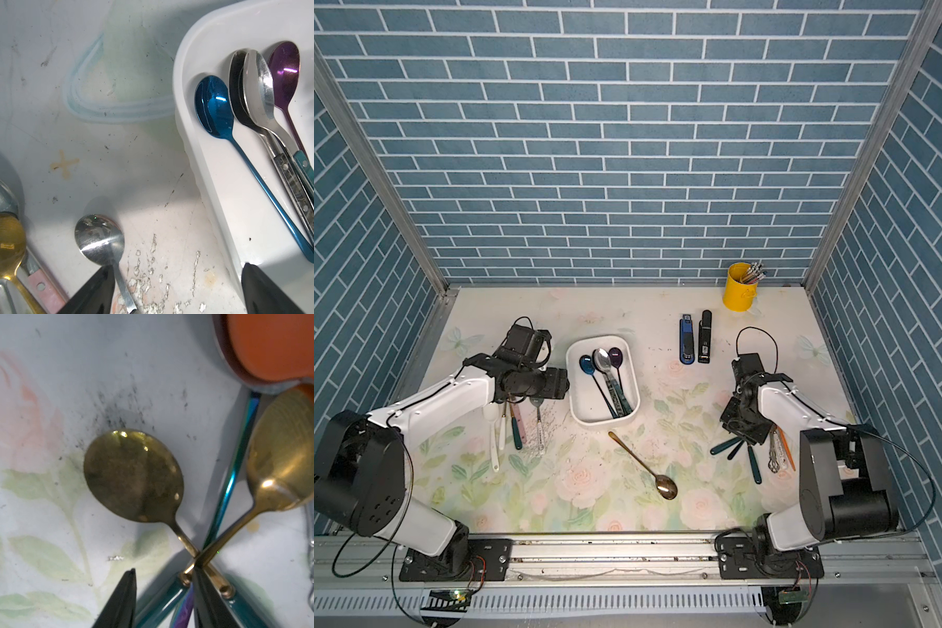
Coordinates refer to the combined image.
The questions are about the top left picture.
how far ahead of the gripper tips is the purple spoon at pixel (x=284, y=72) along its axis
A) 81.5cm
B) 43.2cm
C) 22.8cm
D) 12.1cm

D

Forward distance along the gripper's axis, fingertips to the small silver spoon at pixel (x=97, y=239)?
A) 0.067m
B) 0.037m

B

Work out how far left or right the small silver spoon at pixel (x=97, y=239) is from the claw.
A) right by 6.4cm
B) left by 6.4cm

B

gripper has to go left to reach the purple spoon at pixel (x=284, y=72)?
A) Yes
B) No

B

